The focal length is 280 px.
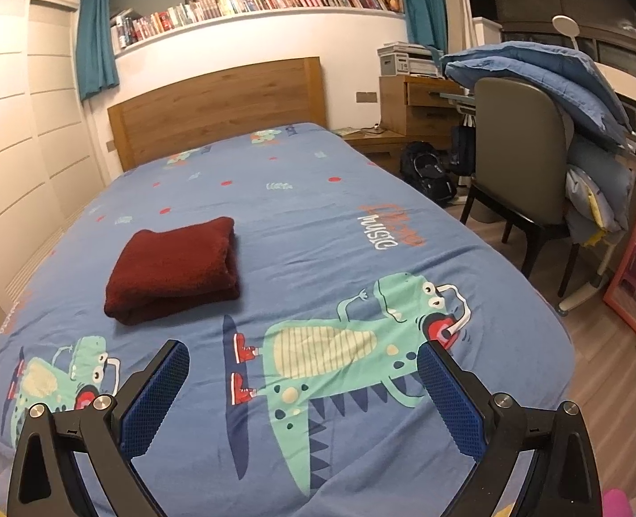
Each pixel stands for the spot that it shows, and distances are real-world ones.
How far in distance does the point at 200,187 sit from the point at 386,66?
167.2 centimetres

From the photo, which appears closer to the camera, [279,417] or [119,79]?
[279,417]

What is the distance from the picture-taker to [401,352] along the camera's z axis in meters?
0.342

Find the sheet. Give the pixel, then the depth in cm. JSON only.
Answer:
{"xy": [354, 269], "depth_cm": 48.6}

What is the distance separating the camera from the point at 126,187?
1202 mm

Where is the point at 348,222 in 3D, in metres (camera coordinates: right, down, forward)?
(0.072, -0.083, 0.634)

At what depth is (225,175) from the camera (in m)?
1.058

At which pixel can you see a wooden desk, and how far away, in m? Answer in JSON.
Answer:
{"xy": [419, 102], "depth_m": 1.553}

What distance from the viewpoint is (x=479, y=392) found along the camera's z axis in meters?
0.071

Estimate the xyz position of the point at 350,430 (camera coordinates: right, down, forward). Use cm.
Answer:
(3.9, 19.6, 26.9)

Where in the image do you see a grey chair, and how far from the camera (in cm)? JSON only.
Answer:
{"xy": [520, 152], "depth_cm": 67.4}

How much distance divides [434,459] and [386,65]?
7.281 feet

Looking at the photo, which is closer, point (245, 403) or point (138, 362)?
point (245, 403)

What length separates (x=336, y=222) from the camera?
63.9 centimetres

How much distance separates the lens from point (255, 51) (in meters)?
1.532

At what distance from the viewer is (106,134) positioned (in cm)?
155.3

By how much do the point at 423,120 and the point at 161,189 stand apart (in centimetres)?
170.3

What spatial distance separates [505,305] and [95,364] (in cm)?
69.9

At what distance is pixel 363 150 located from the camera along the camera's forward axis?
173.0cm

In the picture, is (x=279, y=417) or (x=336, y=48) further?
(x=336, y=48)
